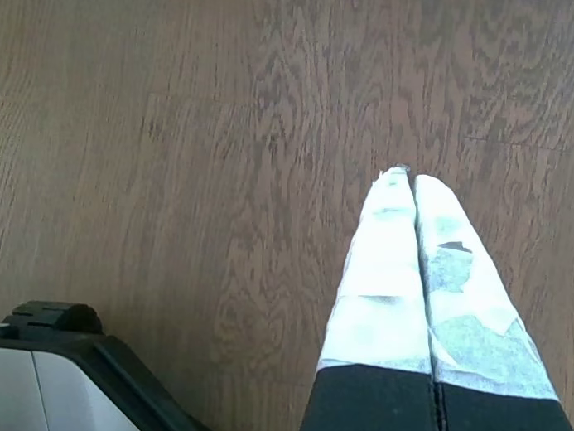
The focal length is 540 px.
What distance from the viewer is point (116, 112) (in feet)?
2.33

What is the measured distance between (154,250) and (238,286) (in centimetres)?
11.4

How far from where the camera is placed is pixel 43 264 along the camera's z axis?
70.7 cm

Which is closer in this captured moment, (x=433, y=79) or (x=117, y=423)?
(x=117, y=423)

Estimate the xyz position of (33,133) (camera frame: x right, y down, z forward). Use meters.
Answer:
(-0.316, -0.103, 0.722)

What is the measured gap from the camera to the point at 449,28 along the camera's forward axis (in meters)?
0.66

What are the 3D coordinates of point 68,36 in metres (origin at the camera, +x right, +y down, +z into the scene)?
(-0.276, -0.230, 0.725)

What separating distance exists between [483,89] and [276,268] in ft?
1.13

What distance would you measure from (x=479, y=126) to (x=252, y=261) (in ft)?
1.09

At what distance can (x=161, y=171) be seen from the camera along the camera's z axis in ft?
2.29

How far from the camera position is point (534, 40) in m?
0.65

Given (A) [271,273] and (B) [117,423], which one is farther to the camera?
(A) [271,273]

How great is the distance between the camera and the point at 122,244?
2.284 feet

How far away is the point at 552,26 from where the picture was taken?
0.64m

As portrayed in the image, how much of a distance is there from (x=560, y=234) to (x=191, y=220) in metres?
0.46

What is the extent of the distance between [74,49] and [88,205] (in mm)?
203

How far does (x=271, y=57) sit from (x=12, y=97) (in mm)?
334

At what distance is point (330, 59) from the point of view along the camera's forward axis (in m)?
0.68

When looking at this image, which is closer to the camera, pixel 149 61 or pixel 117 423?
pixel 117 423

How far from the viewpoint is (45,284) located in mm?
705

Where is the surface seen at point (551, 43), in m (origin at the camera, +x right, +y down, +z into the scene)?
(0.337, -0.221, 0.642)
